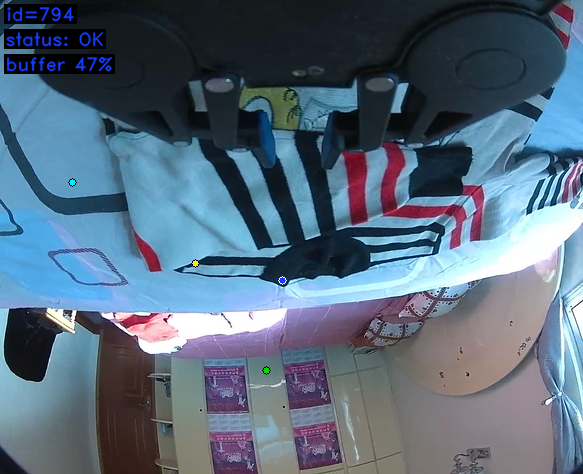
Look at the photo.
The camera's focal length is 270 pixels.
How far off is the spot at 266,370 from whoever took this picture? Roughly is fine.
90 inches

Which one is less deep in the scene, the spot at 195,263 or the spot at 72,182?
the spot at 72,182

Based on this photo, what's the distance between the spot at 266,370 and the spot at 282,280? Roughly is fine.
91 inches

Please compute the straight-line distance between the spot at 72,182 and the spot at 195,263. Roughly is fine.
8 inches

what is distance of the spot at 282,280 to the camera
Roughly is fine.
16 inches

